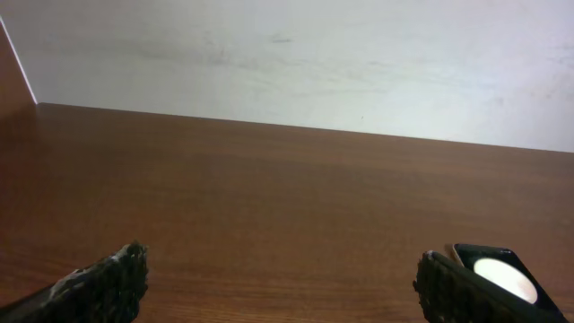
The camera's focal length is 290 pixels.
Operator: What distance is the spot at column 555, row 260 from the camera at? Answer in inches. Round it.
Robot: ~14 inches
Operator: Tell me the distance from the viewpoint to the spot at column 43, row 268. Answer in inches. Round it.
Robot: ~11 inches
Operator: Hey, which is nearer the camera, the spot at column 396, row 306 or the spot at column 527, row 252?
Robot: the spot at column 396, row 306
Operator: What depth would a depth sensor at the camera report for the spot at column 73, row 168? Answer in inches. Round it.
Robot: ~17 inches
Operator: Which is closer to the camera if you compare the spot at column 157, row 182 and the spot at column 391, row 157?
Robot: the spot at column 157, row 182
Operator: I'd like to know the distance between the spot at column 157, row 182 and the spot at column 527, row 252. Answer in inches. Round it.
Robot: ~19 inches
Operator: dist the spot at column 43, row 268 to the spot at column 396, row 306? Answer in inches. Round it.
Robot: ~13 inches
